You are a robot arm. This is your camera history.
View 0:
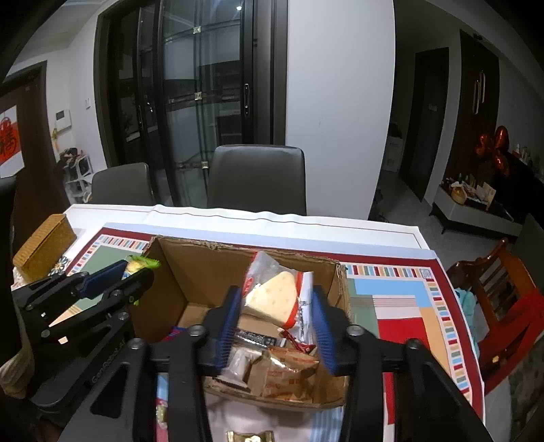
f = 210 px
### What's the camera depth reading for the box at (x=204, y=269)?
Roughly 0.259 meters from the viewpoint.

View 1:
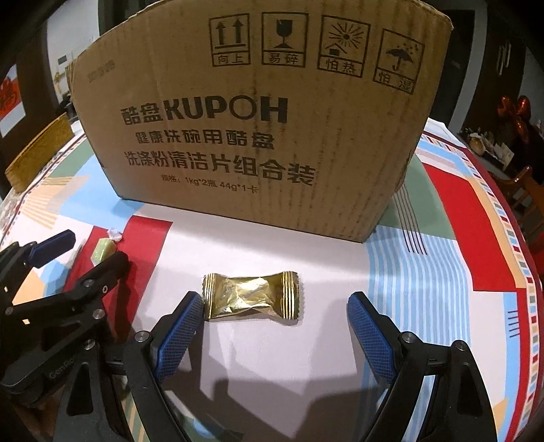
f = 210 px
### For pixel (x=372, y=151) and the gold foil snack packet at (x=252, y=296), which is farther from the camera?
It would be the gold foil snack packet at (x=252, y=296).

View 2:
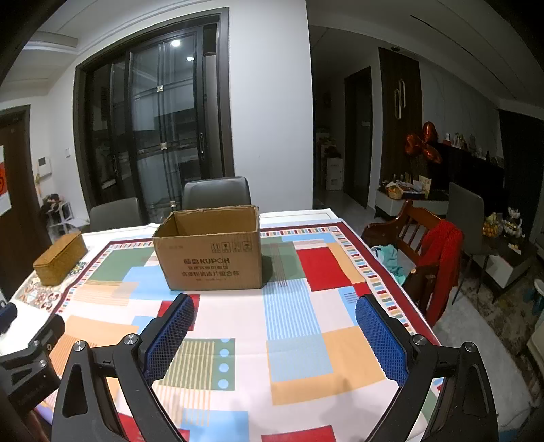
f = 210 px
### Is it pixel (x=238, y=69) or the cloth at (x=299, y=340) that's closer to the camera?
the cloth at (x=299, y=340)

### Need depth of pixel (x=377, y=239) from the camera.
Around 0.860 meters.

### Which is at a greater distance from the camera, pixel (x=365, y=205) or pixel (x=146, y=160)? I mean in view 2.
My answer is pixel (x=365, y=205).

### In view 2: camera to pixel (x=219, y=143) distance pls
Its depth is about 1.439 meters.

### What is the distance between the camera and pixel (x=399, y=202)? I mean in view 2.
I'd estimate 2.071 meters.

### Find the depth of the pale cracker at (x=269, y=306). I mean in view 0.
0.115 meters.

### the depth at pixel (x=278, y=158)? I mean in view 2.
1.473 meters from the camera.

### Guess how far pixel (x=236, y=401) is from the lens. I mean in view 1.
It's about 0.083 meters away.

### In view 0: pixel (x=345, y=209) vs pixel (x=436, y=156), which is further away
Pixel (x=436, y=156) is further.

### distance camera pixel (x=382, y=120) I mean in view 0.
0.944 meters from the camera.

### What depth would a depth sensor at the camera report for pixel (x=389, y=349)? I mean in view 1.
It's about 0.065 meters away.

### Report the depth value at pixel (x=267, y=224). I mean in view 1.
It's about 0.151 meters away.

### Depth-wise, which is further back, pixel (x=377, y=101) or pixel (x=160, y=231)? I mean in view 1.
Pixel (x=160, y=231), it's more distant.

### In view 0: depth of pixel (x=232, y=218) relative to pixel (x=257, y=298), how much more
Roughly 0.430 meters farther from the camera.

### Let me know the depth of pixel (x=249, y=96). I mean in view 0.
1.058 meters or so.

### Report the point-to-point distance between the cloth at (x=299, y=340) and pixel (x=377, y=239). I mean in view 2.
My estimate is 0.683 meters.

